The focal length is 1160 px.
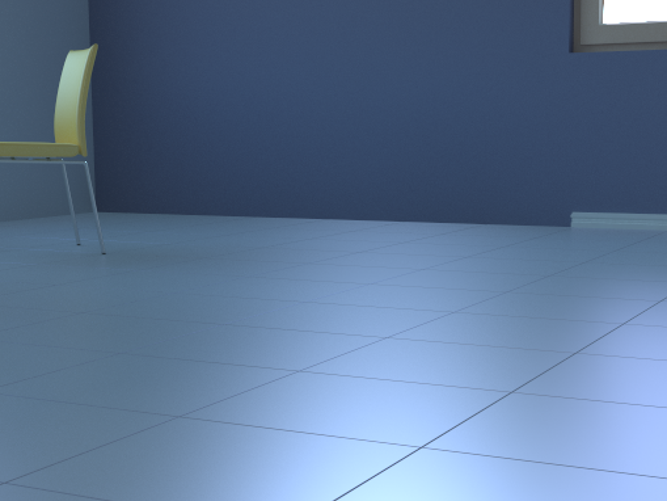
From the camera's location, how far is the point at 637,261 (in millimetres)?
3564

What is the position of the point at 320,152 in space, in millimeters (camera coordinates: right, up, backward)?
(-59, 447, -5336)

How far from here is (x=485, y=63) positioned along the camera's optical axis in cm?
492

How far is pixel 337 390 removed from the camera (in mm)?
1863

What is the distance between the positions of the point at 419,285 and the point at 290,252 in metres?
0.94

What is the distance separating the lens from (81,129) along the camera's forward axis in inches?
153

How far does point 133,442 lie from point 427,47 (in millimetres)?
3714

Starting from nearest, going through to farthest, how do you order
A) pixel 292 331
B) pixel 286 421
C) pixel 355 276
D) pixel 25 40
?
pixel 286 421 → pixel 292 331 → pixel 355 276 → pixel 25 40

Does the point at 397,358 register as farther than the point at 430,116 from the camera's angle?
No

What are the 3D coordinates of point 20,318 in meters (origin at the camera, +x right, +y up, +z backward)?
(-0.70, -0.15, -2.63)

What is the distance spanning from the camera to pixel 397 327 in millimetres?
2444

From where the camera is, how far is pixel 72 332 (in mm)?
2430

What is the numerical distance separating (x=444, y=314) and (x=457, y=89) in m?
2.54

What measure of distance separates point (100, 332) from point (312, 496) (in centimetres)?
120

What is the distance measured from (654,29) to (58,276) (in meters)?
2.60

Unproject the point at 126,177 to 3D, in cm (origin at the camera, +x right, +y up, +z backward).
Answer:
(-104, 36, -587)

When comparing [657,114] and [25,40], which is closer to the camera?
[657,114]

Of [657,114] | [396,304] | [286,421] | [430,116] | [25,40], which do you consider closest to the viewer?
[286,421]

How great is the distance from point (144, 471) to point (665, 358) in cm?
105

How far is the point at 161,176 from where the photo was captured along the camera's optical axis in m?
5.77

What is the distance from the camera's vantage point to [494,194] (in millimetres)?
4955

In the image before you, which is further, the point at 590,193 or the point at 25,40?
the point at 25,40

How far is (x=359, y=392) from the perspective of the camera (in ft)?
6.04
